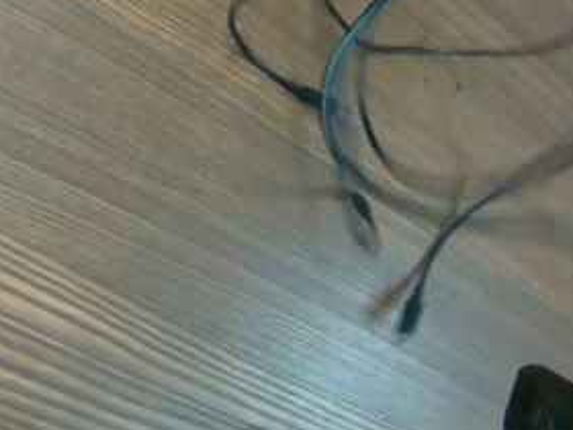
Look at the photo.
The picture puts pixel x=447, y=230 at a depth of 455 mm.
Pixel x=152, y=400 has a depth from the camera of 355 mm.
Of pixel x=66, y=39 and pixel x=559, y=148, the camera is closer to pixel x=66, y=39.
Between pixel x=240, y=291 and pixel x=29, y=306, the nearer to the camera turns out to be pixel x=29, y=306.
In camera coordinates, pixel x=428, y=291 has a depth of 450 mm.
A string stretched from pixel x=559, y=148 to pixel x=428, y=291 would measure 159 mm.
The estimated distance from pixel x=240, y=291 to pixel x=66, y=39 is 165 mm.
